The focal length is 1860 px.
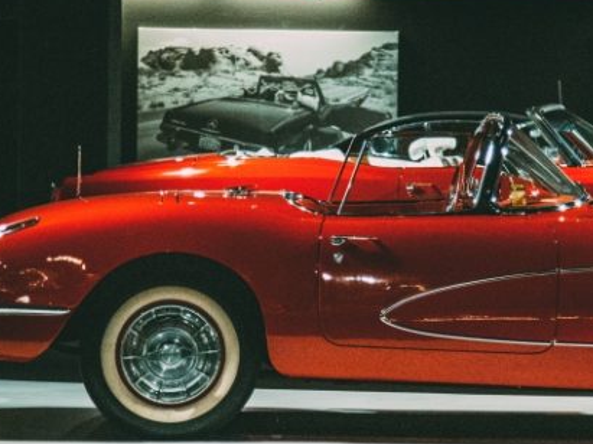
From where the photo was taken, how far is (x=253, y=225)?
9058 mm

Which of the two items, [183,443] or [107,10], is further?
[107,10]

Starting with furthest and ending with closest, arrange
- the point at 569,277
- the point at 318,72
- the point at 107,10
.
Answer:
1. the point at 318,72
2. the point at 107,10
3. the point at 569,277

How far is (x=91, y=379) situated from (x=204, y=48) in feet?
66.8

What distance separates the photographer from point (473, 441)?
30.0ft

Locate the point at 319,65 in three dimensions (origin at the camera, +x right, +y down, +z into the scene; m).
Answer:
(0.36, -2.40, 28.70)

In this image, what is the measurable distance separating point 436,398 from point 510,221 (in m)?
2.08

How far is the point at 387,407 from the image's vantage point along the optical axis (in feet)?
34.0

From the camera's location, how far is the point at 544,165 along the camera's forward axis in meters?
9.18

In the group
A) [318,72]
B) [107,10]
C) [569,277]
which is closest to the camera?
[569,277]

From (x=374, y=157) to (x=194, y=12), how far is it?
16.1 metres

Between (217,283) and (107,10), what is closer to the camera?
(217,283)

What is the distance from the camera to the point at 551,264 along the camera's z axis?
8814 mm

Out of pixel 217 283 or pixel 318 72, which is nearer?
pixel 217 283

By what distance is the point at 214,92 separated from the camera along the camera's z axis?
29.2 m

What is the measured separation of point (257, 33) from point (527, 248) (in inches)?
798

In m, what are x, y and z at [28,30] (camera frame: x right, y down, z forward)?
(-3.28, -2.34, 23.29)

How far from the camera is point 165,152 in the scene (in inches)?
1163

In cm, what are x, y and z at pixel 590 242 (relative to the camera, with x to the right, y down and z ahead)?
(141, 10, 884)

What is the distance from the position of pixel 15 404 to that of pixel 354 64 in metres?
18.7

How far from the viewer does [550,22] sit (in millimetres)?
28612

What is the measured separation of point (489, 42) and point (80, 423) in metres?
19.9

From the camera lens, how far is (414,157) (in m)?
13.8
